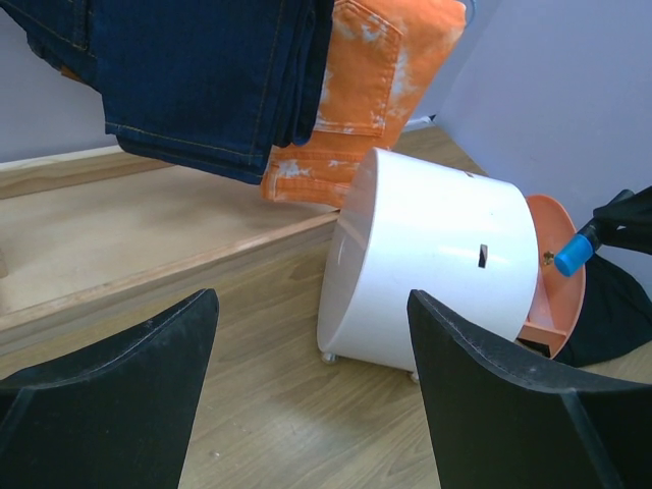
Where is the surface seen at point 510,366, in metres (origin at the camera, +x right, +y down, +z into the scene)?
(0.036, 0.023, 0.078)

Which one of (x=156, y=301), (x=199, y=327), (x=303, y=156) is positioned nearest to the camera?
(x=199, y=327)

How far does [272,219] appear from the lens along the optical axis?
636mm

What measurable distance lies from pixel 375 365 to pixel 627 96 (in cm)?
63.7

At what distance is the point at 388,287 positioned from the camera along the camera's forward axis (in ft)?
1.172

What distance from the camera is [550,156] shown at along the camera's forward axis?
0.817 m

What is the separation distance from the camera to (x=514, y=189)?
432 mm

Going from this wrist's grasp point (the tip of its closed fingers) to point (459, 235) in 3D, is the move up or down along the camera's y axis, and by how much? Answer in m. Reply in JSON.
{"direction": "up", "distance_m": 0.031}

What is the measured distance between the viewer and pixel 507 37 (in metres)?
0.810

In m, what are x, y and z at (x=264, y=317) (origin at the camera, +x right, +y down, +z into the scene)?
(-0.086, 0.091, 0.535)

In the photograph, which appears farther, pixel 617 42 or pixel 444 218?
pixel 617 42

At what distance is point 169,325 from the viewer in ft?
0.350

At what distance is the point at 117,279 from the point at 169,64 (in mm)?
247

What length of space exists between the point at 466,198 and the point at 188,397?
0.340 m

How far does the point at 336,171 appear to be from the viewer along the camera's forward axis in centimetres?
56.6

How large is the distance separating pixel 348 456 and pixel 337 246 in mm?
253

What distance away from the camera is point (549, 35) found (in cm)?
74.9

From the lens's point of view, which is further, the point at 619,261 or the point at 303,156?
the point at 619,261

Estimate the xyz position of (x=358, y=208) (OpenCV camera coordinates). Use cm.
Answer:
(3.3, -4.5, 44.3)

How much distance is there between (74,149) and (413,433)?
597 millimetres

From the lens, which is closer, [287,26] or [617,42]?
[287,26]

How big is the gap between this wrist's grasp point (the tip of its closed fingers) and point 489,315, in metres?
0.272

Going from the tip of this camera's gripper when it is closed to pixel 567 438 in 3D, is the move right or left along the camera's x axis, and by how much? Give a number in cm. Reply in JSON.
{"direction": "right", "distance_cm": 3.9}

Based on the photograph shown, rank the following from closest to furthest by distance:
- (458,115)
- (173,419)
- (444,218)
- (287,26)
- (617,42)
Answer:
(173,419)
(287,26)
(444,218)
(617,42)
(458,115)

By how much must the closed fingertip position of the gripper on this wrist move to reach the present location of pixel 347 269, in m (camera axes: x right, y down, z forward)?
(0.026, 0.002, 0.263)

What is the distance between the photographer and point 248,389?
0.474 m

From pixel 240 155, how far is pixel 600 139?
2.242 ft
